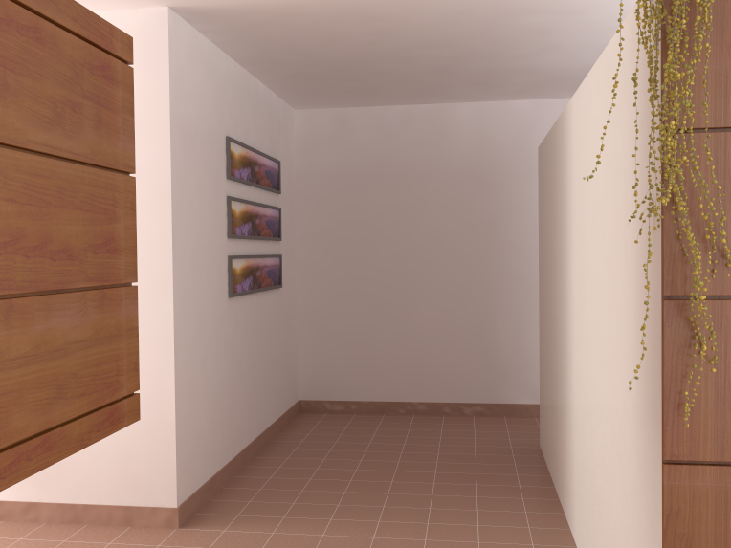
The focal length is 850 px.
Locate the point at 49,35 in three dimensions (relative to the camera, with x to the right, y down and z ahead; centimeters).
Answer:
(-79, -59, 208)

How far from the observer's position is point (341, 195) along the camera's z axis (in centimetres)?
694

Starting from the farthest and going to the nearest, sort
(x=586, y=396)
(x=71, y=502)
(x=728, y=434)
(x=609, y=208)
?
1. (x=71, y=502)
2. (x=586, y=396)
3. (x=609, y=208)
4. (x=728, y=434)

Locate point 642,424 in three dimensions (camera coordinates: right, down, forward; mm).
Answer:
(752, 409, 2353)

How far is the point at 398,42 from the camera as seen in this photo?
15.7 feet

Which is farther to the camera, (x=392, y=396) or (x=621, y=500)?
(x=392, y=396)

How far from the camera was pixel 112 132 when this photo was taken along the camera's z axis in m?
2.45

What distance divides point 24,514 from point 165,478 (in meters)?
0.76

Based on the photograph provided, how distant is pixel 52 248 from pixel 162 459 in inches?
86.6

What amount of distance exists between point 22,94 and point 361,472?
3.60 meters

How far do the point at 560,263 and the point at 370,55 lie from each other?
5.68 feet

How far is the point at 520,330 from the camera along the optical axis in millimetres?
6795

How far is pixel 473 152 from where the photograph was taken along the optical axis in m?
6.80

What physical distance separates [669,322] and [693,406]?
8.3 inches

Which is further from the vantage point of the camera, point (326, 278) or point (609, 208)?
point (326, 278)

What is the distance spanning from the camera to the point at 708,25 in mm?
2021

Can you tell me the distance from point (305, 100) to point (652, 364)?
477 cm

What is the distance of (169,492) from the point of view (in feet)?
13.3

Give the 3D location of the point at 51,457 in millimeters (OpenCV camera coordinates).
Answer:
(-779, 456, 2065)

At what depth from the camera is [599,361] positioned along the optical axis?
3.11 meters

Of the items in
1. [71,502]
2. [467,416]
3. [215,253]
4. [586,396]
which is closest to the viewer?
[586,396]

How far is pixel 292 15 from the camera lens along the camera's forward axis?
4.20m

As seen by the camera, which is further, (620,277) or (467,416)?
(467,416)
